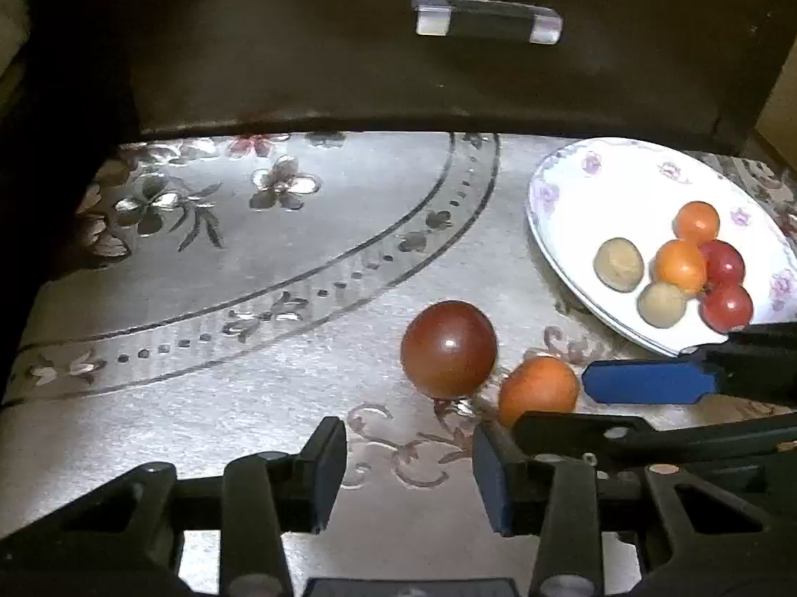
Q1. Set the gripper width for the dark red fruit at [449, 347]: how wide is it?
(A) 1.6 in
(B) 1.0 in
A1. (A) 1.6 in

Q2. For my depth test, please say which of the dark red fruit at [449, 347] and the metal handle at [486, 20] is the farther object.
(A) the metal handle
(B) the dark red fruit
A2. (A) the metal handle

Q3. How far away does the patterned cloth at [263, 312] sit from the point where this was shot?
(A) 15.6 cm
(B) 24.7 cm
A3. (B) 24.7 cm

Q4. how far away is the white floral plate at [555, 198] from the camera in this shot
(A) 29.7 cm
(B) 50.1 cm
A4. (A) 29.7 cm

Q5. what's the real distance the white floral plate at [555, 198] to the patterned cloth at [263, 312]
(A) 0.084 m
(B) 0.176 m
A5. (B) 0.176 m

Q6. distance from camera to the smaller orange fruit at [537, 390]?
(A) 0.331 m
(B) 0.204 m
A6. (B) 0.204 m

